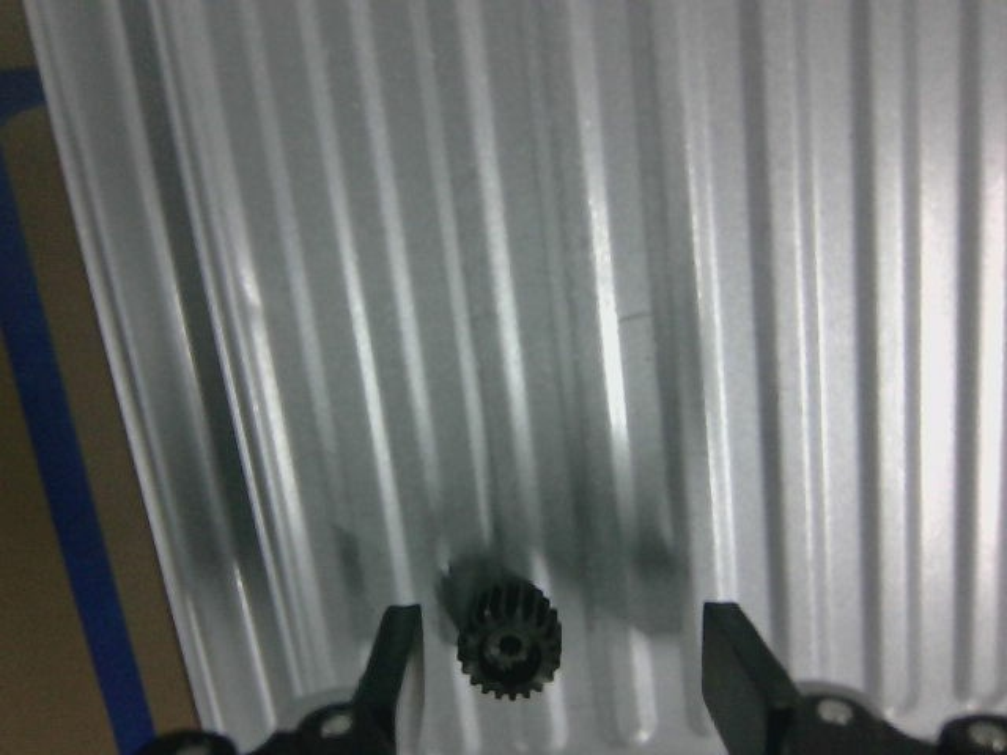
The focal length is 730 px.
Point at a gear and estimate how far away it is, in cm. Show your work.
Location: (512, 637)
Edge pixels: (509, 581), (509, 699)
Size in pixels = 699 - 581 = 118 px
Physical size ≈ 2.3 cm
Distance = focal length · physical size / size in pixels = 730 · 2.3 / 118 = 14.2 cm
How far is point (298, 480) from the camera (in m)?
0.15
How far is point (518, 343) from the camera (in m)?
0.15
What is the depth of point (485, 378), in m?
0.15
